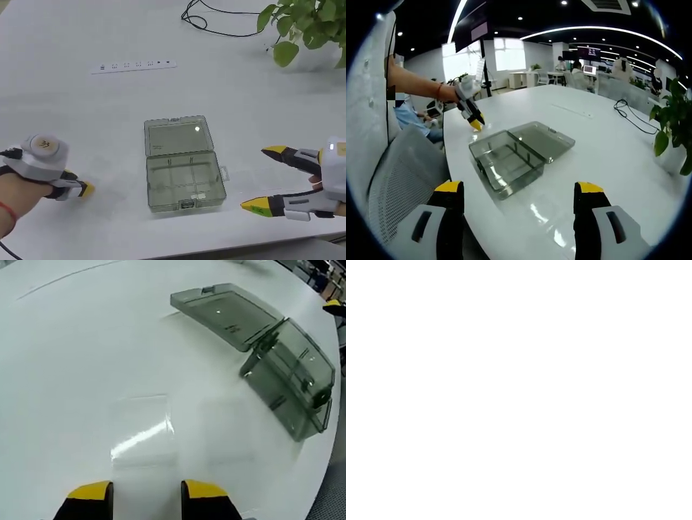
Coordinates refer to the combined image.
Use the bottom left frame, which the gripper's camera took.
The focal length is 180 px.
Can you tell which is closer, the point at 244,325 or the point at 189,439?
the point at 189,439

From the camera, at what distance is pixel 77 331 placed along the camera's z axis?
0.18 meters

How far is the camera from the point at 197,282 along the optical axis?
30.8 cm

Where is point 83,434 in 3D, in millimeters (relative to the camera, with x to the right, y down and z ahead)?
(-72, 36, 126)

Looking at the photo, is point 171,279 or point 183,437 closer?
point 183,437

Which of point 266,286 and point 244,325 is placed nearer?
point 244,325

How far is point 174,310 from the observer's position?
0.23 metres

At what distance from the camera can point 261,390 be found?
186mm

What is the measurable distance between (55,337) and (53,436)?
12.5 centimetres

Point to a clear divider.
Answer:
(143, 432)

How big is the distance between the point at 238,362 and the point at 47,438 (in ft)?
0.71

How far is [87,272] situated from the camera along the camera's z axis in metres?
0.28

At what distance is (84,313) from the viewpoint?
20.3 cm

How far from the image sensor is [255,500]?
0.407 feet

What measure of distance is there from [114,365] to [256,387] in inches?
6.17

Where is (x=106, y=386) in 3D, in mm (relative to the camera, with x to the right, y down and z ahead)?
(-60, -3, 152)

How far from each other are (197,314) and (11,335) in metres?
0.26

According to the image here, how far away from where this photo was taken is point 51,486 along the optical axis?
0.10m
